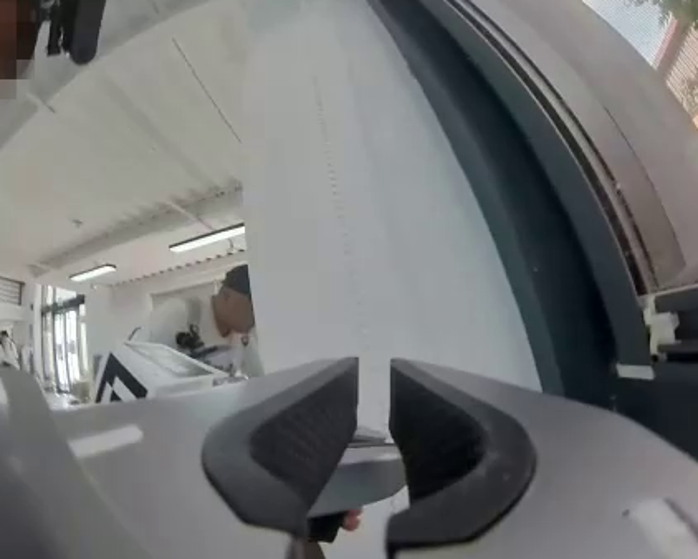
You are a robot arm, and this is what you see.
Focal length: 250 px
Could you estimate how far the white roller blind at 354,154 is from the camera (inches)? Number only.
9.5
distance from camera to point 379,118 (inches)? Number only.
9.7
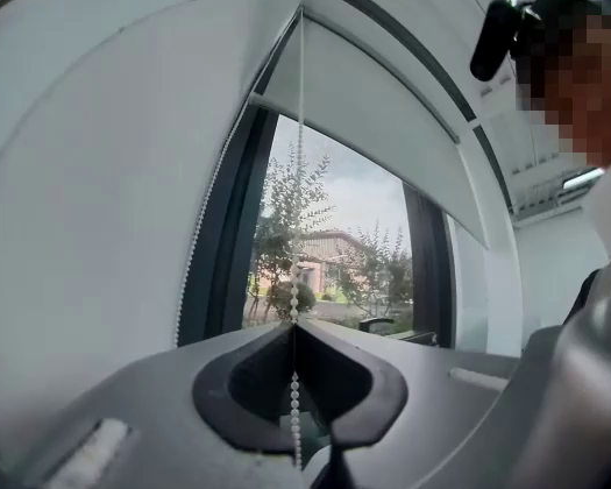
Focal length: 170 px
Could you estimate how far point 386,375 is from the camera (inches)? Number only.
2.0
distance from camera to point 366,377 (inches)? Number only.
2.2
